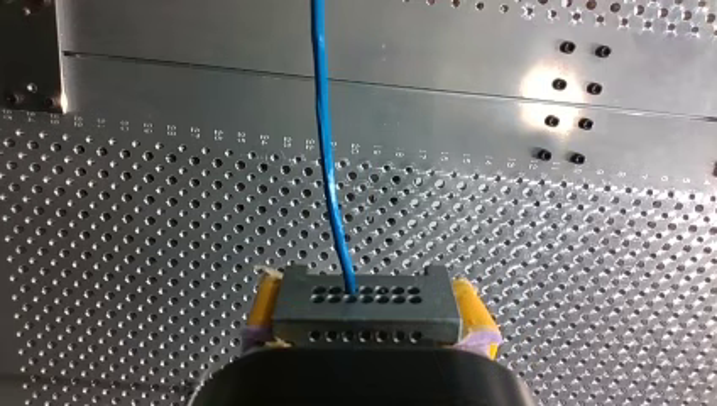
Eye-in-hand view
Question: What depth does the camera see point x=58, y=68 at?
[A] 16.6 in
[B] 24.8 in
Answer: A

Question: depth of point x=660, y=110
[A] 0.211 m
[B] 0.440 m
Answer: B

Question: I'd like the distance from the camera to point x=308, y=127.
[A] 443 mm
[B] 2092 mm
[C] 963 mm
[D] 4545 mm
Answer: A

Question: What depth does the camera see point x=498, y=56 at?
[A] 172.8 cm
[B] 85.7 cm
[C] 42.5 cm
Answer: C

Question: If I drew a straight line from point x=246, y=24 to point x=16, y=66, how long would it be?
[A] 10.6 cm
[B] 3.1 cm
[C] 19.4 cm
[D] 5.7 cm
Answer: C

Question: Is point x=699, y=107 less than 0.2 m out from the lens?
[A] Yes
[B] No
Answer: B

